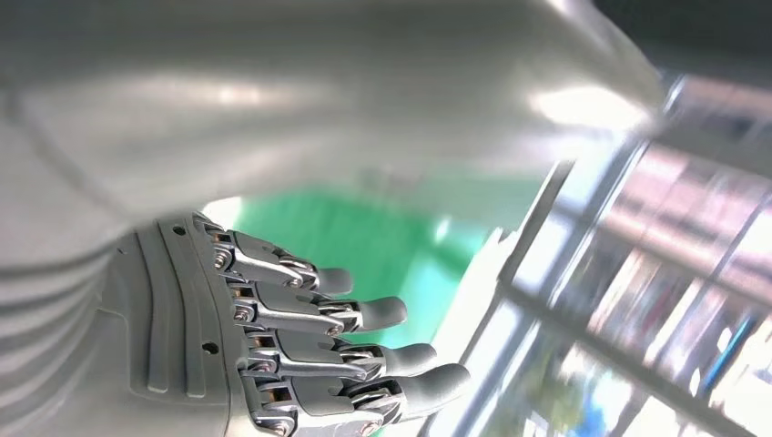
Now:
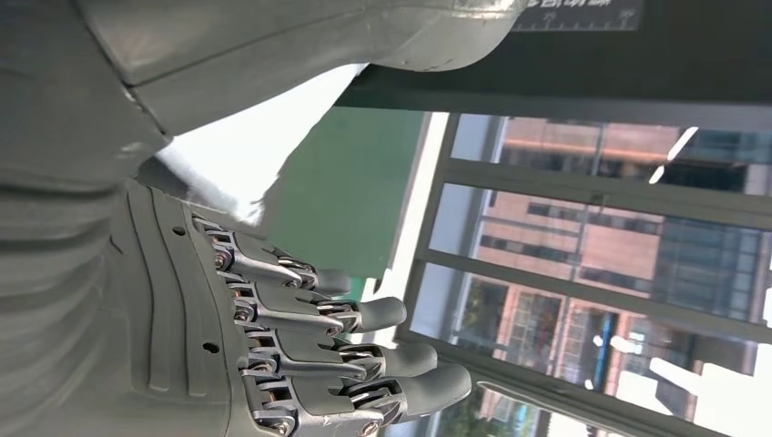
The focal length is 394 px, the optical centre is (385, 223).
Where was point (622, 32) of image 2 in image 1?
out of view
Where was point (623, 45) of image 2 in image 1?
out of view
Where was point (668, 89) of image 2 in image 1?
out of view
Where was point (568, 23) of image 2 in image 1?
out of view
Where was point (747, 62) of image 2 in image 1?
out of view
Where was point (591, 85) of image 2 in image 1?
out of view
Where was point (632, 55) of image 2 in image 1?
out of view
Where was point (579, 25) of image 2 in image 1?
out of view
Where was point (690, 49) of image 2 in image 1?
out of view
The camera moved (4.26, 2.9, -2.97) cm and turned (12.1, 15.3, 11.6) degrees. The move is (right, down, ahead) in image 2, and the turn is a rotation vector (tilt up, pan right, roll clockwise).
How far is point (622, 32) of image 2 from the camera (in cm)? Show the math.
Match in image 1: out of view, so can't triangulate
Estimated depth ≈ 24.5 cm
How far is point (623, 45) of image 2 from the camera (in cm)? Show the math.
Match in image 1: out of view, so can't triangulate
Estimated depth ≈ 24.4 cm
